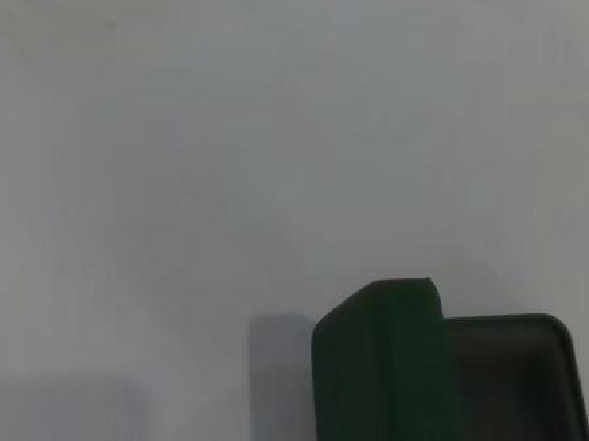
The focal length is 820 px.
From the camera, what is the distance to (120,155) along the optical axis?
29.8 cm

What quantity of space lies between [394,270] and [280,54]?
9.4 cm

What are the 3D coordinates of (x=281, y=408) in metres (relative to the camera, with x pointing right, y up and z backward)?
(-0.004, -0.062, -0.273)

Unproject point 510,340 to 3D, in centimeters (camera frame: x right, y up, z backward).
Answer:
(7.0, -3.9, -27.6)

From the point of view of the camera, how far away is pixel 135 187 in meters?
0.294

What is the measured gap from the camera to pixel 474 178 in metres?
0.300

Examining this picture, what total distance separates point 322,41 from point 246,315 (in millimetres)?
111

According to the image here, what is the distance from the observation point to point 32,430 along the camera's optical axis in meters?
0.267

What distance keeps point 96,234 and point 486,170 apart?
5.59 inches

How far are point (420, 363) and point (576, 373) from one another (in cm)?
9.0

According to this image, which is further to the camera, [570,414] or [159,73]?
[159,73]

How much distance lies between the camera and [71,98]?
30.4 cm

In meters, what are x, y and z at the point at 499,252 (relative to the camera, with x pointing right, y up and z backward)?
(0.071, -0.011, -0.292)

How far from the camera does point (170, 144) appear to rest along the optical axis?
300 mm

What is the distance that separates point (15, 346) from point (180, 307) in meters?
0.057

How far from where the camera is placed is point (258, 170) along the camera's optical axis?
29.8cm

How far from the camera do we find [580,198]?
0.300 m

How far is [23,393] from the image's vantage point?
271 millimetres

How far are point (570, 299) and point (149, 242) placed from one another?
0.146 m
